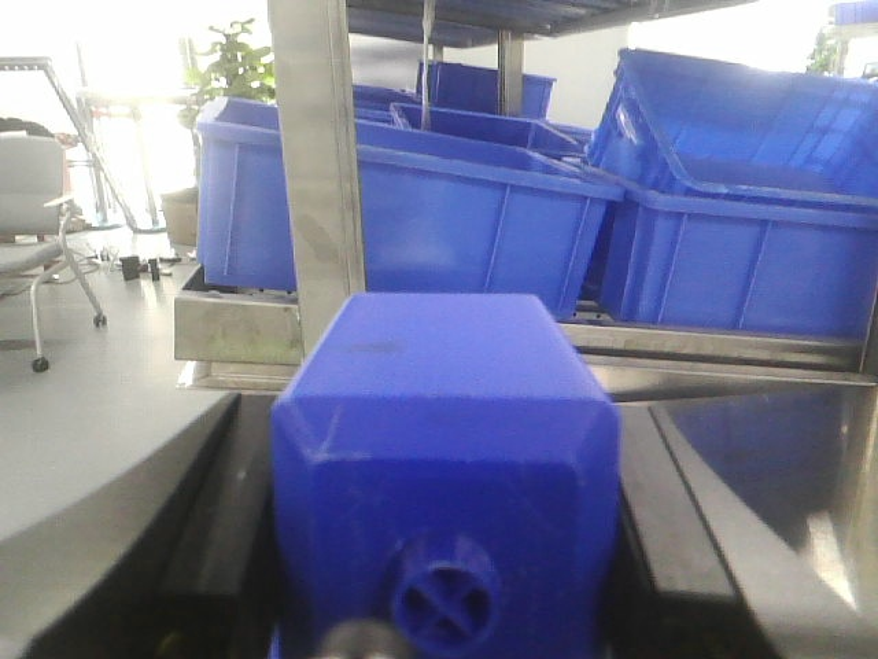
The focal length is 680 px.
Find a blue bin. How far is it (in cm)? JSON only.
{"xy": [446, 467], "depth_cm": 7.5}
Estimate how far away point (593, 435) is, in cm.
7.7
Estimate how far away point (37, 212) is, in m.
2.699
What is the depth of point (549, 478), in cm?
7.5
